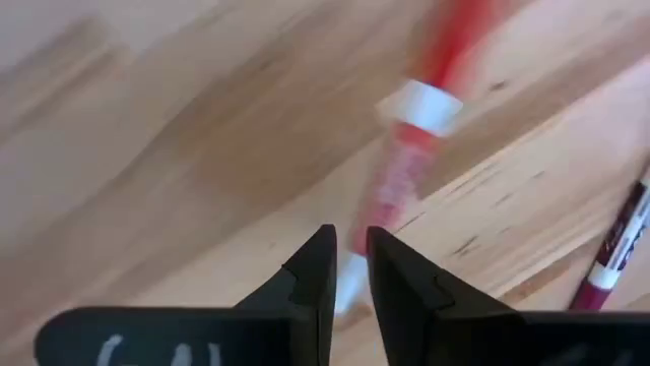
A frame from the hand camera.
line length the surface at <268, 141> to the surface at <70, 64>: 4.9 centimetres
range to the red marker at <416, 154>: 11.2 centimetres
